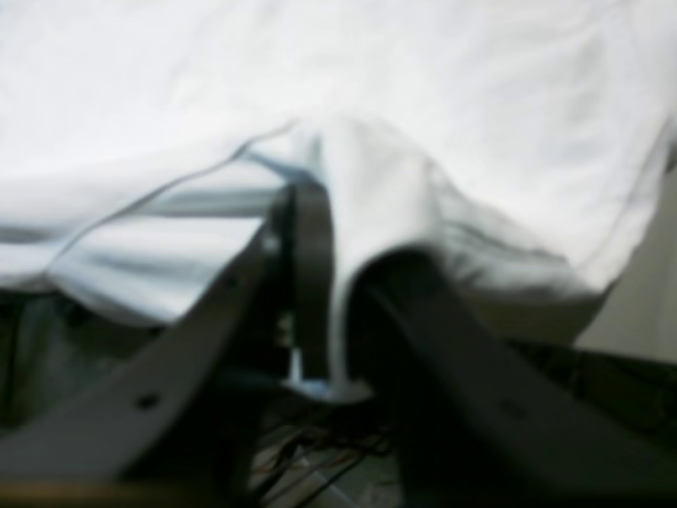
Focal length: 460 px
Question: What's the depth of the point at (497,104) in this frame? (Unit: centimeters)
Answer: 16.7 centimeters

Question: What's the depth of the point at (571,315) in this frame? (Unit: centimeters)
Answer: 16.7 centimeters

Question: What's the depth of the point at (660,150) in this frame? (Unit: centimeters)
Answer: 14.1 centimeters

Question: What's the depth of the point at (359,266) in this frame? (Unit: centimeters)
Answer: 8.9 centimeters

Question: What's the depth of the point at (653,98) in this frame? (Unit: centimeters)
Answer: 14.1 centimeters

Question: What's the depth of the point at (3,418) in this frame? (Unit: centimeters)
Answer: 191.8 centimeters

